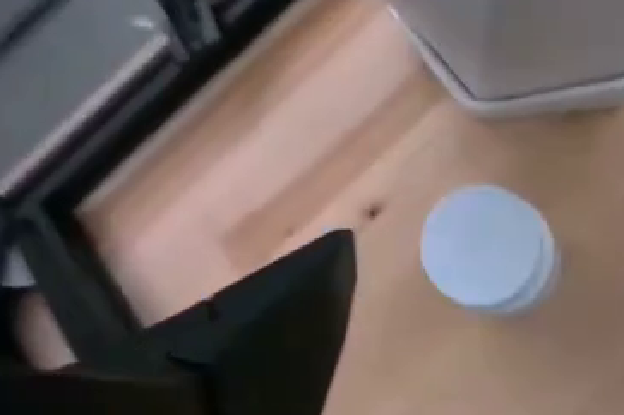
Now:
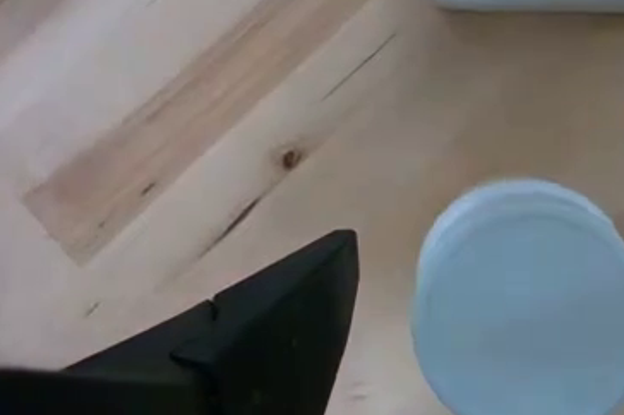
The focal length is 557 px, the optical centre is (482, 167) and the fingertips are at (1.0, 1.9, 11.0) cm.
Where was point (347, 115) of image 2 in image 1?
[408, 185]
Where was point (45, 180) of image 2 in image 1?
[230, 229]
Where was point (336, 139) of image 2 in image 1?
[401, 200]
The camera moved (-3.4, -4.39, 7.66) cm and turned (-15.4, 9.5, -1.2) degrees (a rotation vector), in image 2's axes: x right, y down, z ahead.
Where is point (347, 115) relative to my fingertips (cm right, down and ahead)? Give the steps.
Same point in image 1: (408, 185)
Lens distortion: small
Corrected for the turn = (408, 185) rotated by (15.4, -9.5, 1.2) degrees = (308, 27)
Shift in y = 27 - 115 = -88 px
Pixels from centre = 27 - 167 = -140 px
Depth = (focal length × move down - pixels from centre × move ahead) / shift = (557 × (-4.39) - (-140) × 7.66) / (-88) = (-2445.23 - (-1072.4)) / (-88) = -1372.83 / (-88) = 15.6 cm
Right of the camera = (x - centre x) × depth / focal length = (347 - 482) × 15.6 / 557 = -3.8 cm
Down from the camera = (y - centre y) × depth / focal length = (115 - 167) × 15.6 / 557 = -1.5 cm
Offset = (right, down, depth) - fingertips = (-3.8, -1.5, 15.6) - (1.0, 1.9, 11.0) = (-4.8, -3.4, 4.6) cm
Between the fingers? no
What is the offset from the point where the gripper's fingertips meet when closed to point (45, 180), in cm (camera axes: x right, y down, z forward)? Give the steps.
Same point in image 1: (230, 229)
Lens distortion: small
Corrected for the turn = (230, 229) rotated by (15.4, -9.5, 1.2) degrees = (106, 70)
Shift in y = 70 - 180 = -110 px
Pixels from centre = 70 - 167 = -97 px
Depth = (focal length × move down - pixels from centre × move ahead) / shift = (557 × (-4.39) - (-97) × 7.66) / (-110) = (-2445.23 - (-743.02)) / (-110) = -1702.21 / (-110) = 15.5 cm
Right of the camera = (x - centre x) × depth / focal length = (45 - 482) × 15.5 / 557 = -12.2 cm
Down from the camera = (y - centre y) × depth / focal length = (180 - 167) × 15.5 / 557 = 0.4 cm
Offset = (right, down, depth) - fingertips = (-12.2, 0.4, 15.5) - (1.0, 1.9, 11.0) = (-13.2, -1.5, 4.5) cm
Between the fingers? no
